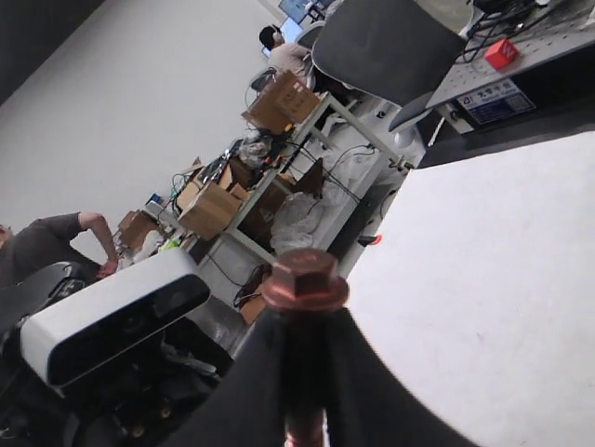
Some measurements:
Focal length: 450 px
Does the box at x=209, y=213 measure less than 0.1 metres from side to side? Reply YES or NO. NO
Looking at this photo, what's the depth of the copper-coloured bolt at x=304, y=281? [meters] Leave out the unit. 0.10
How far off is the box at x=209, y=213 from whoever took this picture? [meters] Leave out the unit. 2.12
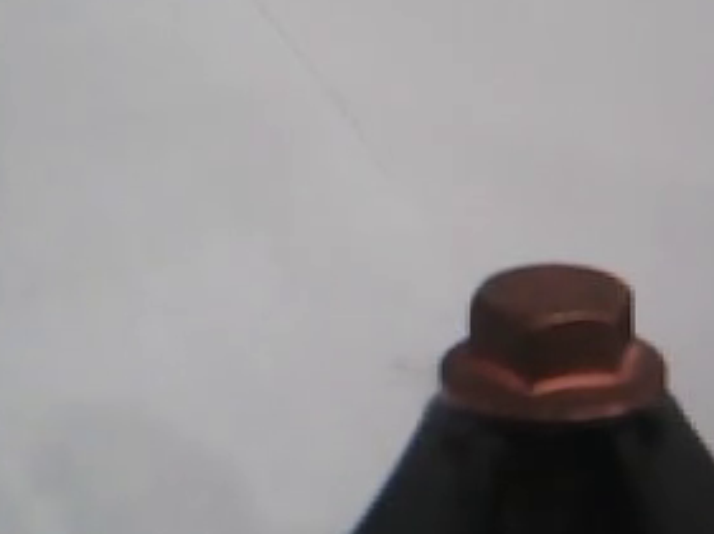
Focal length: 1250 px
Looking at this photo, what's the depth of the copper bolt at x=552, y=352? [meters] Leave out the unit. 0.10
